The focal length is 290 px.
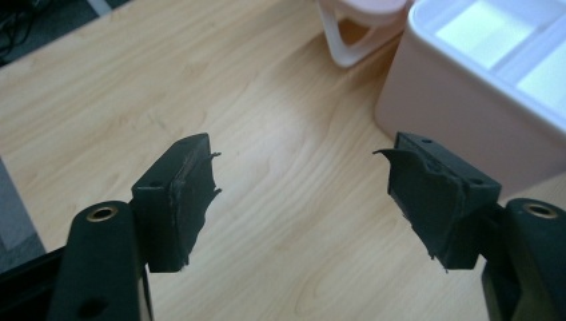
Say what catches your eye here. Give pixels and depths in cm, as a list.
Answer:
- box wall [467,114]: 21.1 cm

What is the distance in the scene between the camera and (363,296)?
24.8 cm

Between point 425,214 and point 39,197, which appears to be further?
point 39,197

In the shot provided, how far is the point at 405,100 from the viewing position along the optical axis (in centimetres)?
25.6

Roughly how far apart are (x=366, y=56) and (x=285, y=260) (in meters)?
0.267

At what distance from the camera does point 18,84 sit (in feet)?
1.192

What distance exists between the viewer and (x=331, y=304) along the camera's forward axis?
246 mm

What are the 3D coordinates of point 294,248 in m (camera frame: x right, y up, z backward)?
(0.012, -0.082, -0.268)

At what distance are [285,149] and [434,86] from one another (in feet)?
0.503

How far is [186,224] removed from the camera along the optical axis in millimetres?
81

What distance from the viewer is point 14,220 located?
2.902 feet

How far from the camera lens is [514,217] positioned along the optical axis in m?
0.064

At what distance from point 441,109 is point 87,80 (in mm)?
401

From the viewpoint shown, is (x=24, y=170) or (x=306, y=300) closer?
(x=306, y=300)

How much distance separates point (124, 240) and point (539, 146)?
0.772 feet

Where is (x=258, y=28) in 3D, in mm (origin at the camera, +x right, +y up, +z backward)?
(-32, 179, -395)

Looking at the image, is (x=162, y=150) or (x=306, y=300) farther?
(x=162, y=150)

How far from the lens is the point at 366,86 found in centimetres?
34.7
